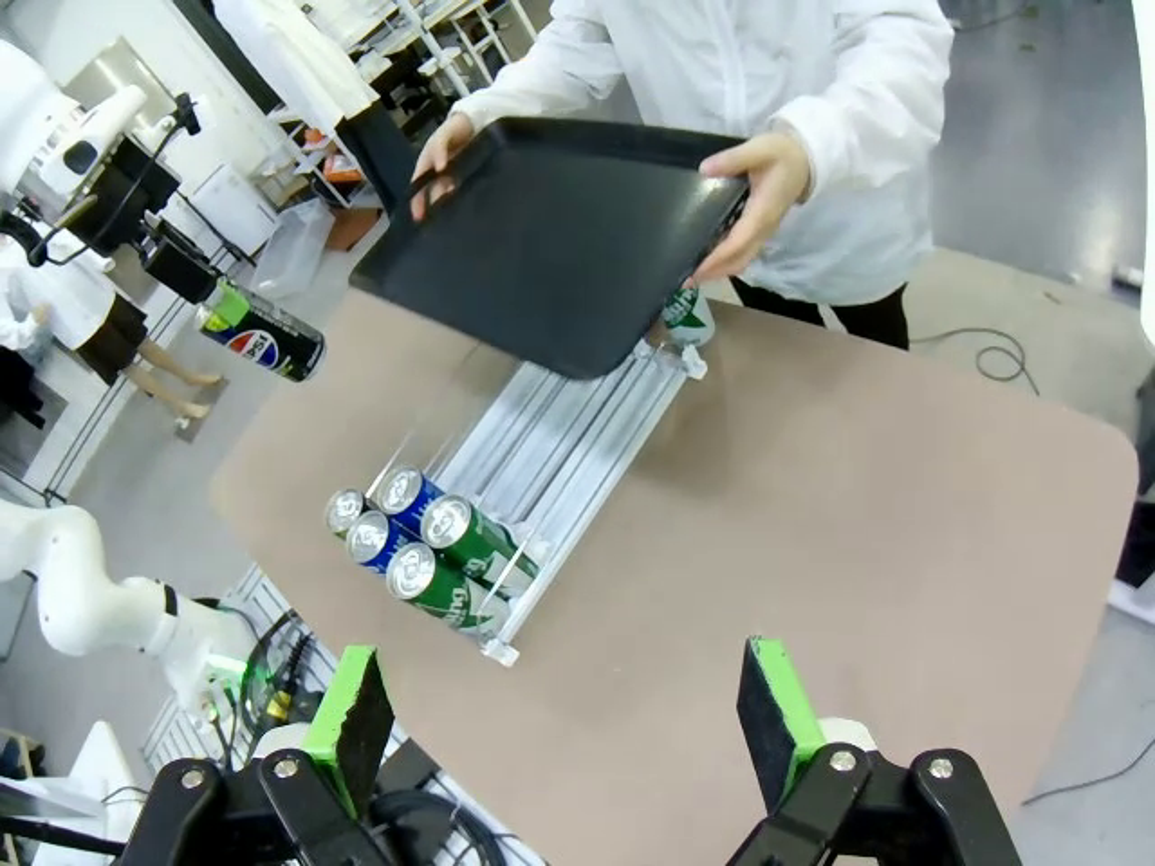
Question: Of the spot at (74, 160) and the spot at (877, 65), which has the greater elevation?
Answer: spot at (74, 160)

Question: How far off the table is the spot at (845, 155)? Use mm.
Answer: 234

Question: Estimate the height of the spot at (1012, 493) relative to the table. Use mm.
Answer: 0

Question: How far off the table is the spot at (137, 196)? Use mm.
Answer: 486

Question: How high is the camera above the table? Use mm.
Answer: 555

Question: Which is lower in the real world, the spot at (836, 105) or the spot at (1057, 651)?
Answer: spot at (1057, 651)

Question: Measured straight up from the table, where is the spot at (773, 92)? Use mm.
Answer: 221

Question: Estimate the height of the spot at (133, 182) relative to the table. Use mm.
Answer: 496

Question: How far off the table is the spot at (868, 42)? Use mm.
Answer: 274

